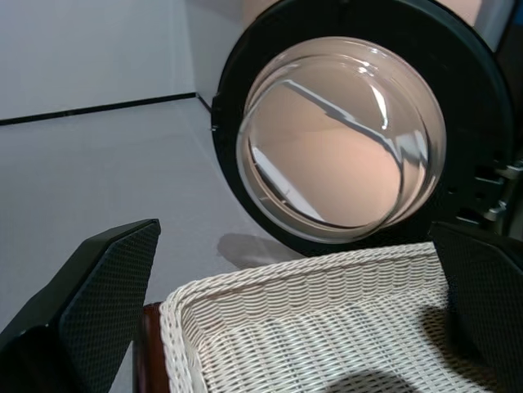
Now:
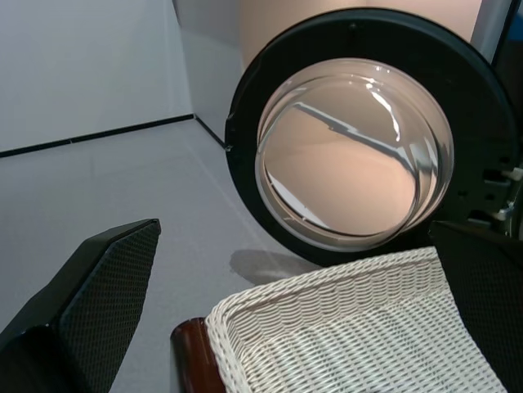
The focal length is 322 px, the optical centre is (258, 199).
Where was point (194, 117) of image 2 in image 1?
[196, 96]
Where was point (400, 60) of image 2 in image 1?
[395, 41]
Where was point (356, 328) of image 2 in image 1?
[325, 324]
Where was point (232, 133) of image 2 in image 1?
[218, 112]
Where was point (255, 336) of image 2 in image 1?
[216, 325]
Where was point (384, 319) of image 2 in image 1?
[355, 316]
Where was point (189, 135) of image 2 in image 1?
[190, 114]
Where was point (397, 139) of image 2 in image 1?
[384, 127]
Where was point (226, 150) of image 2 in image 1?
[212, 130]
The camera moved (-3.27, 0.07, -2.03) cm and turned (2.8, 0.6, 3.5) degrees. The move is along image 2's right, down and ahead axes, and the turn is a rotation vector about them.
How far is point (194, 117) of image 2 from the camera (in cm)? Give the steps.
In image 1: (196, 96)
Lens distortion: small
Without the rotation = (196, 96) rotated by (-2.8, -0.6, -3.5) degrees = (188, 117)
Disparity in x = 188 - 194 = -6 px, too small to triangulate
Estimated depth ≈ 179.2 cm
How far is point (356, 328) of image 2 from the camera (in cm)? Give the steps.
In image 1: (325, 324)
Lens distortion: small
Without the rotation = (325, 324) rotated by (-2.8, -0.6, -3.5) degrees = (331, 338)
Disparity in x = 331 - 356 = -25 px
Pixels from centre = 331 - 258 = 73 px
Depth = (focal length * move right - pixels from centre * move ahead) / disparity = (322 * (-3.27) - 73 * (-2.03)) / (-25) = (-1052.94 - (-148.19)) / (-25) = -904.75 / (-25) = 36.2 cm
